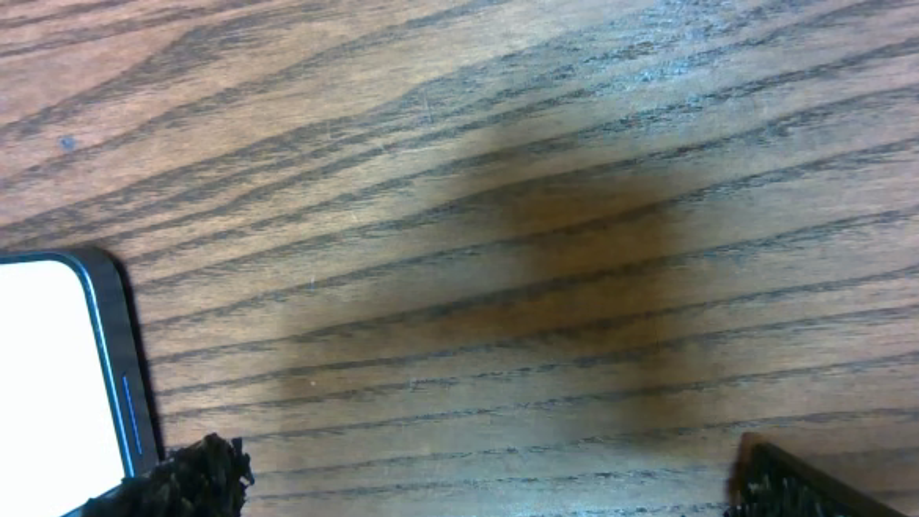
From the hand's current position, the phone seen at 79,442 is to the left.
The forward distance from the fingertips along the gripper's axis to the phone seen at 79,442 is 14mm.
